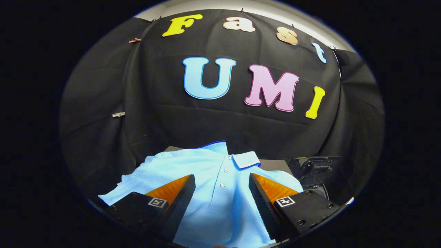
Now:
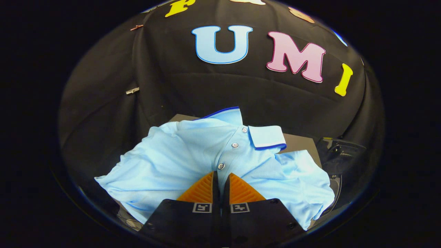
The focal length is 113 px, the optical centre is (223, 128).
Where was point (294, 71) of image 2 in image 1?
[268, 104]
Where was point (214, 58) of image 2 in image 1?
[199, 92]
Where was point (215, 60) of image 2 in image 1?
[200, 95]
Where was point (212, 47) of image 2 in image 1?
[199, 81]
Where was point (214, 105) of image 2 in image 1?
[196, 137]
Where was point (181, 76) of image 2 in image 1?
[167, 107]
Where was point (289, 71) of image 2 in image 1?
[264, 105]
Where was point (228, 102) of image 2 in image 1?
[211, 135]
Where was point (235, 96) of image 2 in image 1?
[216, 130]
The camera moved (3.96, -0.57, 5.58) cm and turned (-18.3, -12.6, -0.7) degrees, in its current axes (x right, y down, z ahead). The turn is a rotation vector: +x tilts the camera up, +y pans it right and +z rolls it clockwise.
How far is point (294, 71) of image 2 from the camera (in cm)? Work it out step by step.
Match in image 1: (268, 104)
Lens distortion: too large to triangulate
Estimated depth ≈ 47.1 cm
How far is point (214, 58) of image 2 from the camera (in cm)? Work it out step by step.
Match in image 1: (199, 92)
Lens distortion: too large to triangulate
Estimated depth ≈ 50.5 cm
